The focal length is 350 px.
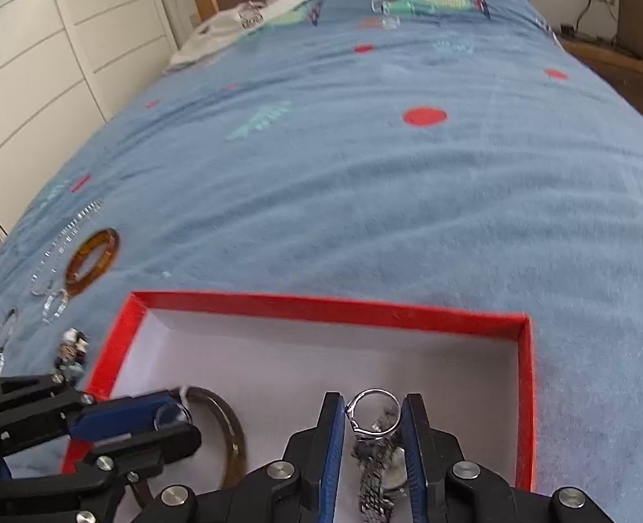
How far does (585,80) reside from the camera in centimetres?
39.1

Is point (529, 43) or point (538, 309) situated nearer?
point (538, 309)

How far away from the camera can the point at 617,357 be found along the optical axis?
11.2cm

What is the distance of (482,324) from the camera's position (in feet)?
0.378

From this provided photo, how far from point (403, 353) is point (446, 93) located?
1.109ft

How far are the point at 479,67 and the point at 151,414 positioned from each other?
0.562 m

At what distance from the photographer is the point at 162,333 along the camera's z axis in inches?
7.91

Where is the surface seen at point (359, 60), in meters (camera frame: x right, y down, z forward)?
(0.051, -0.350, 0.530)

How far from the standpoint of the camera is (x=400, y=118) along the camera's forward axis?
0.324 meters

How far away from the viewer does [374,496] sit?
108mm

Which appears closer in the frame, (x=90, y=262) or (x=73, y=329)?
(x=73, y=329)

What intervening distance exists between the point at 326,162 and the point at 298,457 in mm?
245

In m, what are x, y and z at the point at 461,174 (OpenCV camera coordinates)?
(0.098, -0.066, 0.231)

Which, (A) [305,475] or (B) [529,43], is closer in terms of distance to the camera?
(A) [305,475]

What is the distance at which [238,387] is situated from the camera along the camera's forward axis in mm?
165

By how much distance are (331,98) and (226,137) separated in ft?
0.447

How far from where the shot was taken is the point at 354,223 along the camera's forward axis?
0.222 meters
